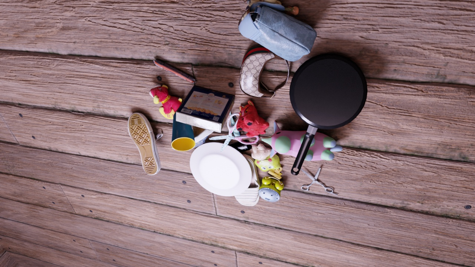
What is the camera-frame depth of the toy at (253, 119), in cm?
109.1
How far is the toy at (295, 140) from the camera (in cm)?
106.0
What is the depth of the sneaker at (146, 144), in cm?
128.2
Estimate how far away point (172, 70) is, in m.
1.069
